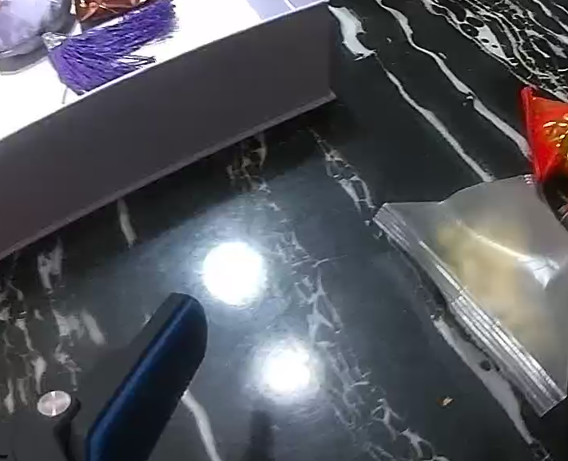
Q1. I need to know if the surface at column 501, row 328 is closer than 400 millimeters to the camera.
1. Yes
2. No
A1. 1.

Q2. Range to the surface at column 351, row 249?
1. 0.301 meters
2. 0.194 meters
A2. 2.

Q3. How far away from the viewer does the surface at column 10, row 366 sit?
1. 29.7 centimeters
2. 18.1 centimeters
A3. 2.

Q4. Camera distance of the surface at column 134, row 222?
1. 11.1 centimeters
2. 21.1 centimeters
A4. 2.

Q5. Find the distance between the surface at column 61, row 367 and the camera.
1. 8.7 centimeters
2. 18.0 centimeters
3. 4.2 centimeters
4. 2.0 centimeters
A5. 2.

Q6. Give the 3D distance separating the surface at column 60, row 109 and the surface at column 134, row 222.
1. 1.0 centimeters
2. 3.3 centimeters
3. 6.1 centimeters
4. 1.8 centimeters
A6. 3.

